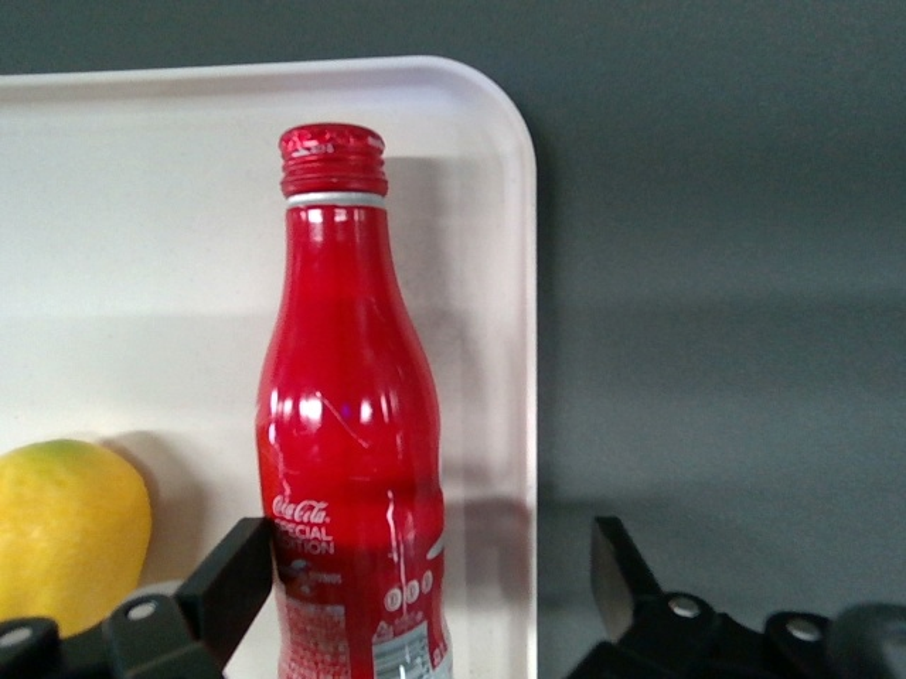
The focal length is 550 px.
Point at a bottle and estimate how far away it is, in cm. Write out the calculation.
Position in the image: (356, 453)
Edges: (257, 407), (437, 398)
Span in pixels = √((437 - 257)² + (407 - 398)²) = 180 px
Real span ≈ 4.6 cm
Distance from the camera = focal length · real span / span in pixels = 550 · 4.6 / 180 = 14.1 cm
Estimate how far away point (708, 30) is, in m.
0.169
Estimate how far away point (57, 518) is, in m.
0.156
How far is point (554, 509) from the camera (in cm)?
19.0
